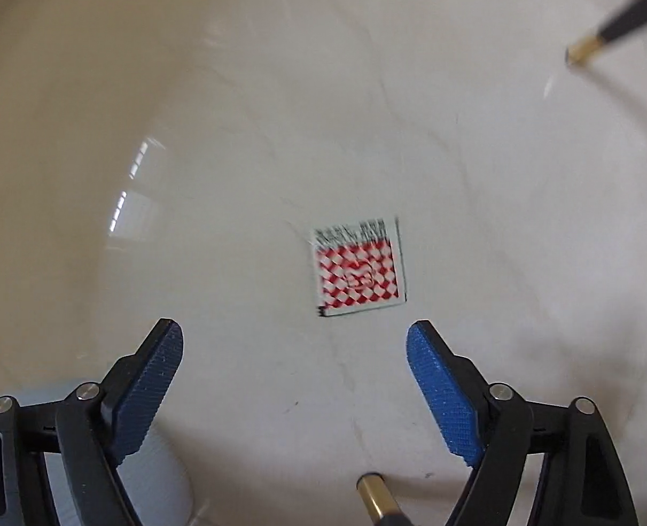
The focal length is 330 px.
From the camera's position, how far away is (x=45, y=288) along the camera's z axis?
210mm

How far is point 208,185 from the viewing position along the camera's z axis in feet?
0.68

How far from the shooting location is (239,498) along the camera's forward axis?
0.19 metres

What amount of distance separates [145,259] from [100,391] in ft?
0.53

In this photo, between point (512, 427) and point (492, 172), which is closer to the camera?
point (512, 427)

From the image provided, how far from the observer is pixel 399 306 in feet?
0.64

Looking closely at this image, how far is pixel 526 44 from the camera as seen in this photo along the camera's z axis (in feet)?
0.68

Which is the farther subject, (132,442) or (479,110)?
(479,110)

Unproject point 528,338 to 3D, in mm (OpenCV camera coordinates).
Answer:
(140, 53, 191)

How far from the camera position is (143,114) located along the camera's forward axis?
222 millimetres

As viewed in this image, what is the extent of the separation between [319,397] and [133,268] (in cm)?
15.4

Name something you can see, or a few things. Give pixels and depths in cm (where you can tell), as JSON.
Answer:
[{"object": "cream floor", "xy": [295, 105], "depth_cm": 21.1}, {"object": "red-and-white checked packet", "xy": [358, 271]}]

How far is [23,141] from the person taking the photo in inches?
8.94

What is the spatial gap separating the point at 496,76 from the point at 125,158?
30.5cm

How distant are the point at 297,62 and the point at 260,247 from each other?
142 mm

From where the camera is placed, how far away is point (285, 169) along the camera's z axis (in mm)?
207

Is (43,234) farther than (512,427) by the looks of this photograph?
Yes

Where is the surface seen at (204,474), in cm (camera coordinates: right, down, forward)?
(-8.1, 15.5, 19.2)
